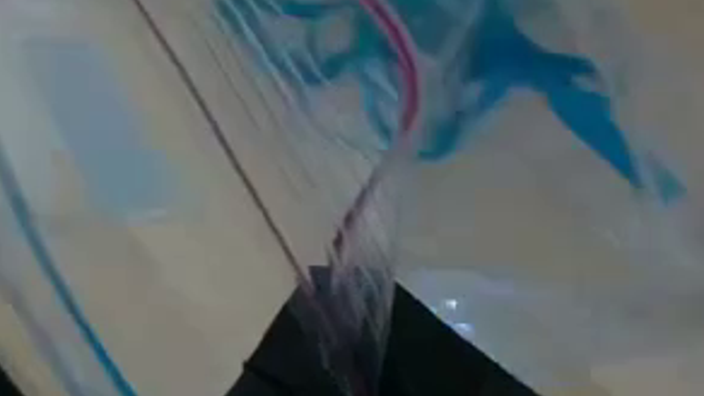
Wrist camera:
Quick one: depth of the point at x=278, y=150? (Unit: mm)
352
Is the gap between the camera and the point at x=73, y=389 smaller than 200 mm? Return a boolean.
False
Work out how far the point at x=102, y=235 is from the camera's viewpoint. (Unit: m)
0.421
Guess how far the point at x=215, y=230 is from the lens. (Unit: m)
0.382
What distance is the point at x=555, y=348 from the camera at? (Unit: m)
0.319
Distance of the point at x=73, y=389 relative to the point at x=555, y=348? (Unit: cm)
29.8
